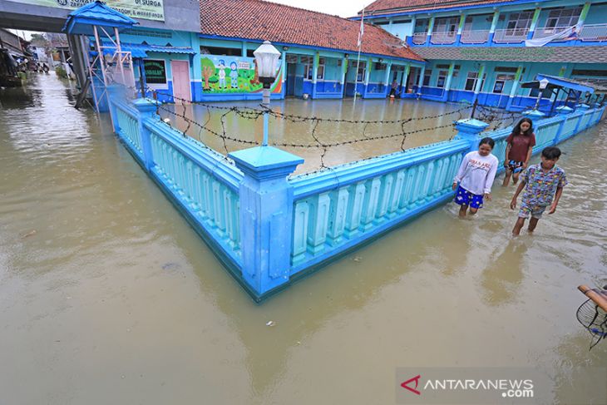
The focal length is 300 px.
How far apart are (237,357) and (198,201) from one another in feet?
6.48

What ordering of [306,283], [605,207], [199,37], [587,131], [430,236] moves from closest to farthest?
1. [306,283]
2. [430,236]
3. [605,207]
4. [587,131]
5. [199,37]

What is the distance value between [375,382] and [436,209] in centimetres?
342

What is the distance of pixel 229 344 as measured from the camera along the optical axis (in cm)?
229

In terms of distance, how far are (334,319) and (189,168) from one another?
2.35 m

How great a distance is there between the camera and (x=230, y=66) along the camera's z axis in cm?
1702

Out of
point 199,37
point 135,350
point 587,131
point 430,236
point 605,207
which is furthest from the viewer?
point 199,37

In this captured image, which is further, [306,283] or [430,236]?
[430,236]

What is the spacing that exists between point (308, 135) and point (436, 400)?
873 centimetres

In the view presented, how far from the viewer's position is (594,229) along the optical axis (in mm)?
4500

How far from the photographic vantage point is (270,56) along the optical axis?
243 cm

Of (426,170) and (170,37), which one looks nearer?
(426,170)

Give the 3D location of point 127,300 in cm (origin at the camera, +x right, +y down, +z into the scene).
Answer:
(-156, 87, 266)

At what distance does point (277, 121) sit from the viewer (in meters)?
12.2

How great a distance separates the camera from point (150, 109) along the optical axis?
500 cm

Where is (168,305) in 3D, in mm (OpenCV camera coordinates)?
(-1182, 902, 2627)

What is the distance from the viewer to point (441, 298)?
9.61 feet

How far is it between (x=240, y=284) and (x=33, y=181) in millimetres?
4516

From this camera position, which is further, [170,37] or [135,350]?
[170,37]

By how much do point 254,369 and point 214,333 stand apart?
17.9 inches

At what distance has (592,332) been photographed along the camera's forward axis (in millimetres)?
2334

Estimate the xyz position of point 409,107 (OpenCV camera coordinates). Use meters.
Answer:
(7.20, -6.44, 20.39)

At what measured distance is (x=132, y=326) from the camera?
94.6 inches
